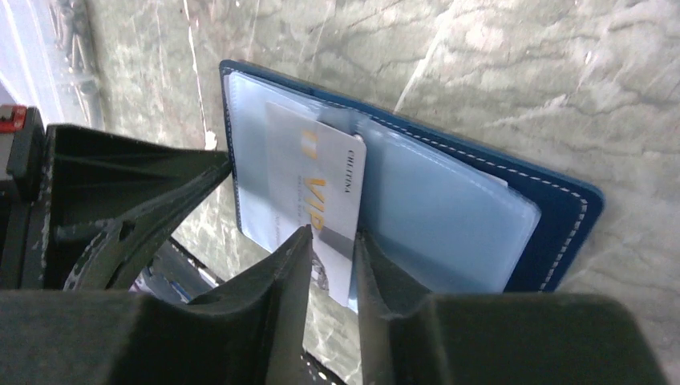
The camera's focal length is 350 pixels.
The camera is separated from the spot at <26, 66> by 25.4 cm.
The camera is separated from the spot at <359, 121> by 12.1 cm.
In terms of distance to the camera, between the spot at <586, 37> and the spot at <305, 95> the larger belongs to the spot at <305, 95>.
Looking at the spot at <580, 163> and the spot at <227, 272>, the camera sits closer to the spot at <580, 163>.
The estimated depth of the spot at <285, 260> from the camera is 10.3 cm.
